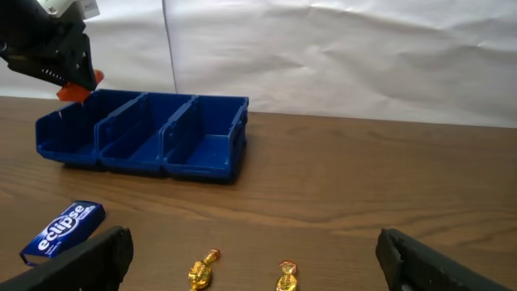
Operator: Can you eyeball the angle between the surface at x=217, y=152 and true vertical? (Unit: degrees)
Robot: ~89°
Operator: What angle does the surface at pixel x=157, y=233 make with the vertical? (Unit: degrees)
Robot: ~90°
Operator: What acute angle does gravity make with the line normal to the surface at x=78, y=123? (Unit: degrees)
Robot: ~86°
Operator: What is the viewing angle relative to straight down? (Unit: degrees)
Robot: ~59°
